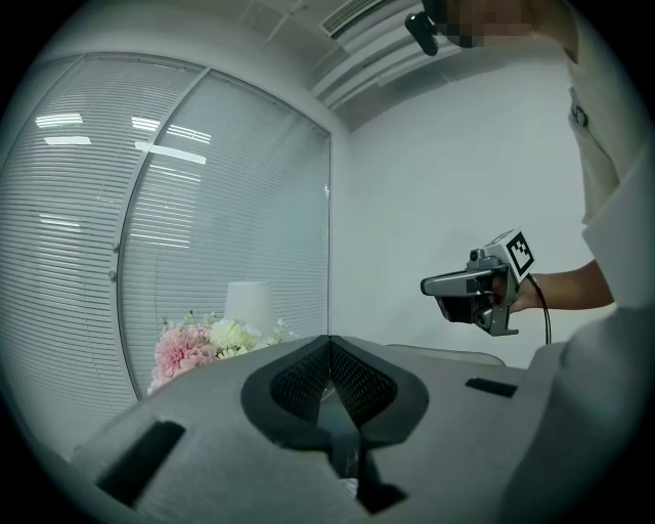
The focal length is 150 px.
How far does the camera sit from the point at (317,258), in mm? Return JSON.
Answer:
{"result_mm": 1003}
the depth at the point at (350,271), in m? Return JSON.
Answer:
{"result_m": 1.195}
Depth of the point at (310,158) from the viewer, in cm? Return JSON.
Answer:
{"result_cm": 102.0}
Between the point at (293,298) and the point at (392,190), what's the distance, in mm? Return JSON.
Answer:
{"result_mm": 1029}
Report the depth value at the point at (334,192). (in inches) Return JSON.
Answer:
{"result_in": 44.7}
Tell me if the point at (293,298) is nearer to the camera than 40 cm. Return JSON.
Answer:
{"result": false}
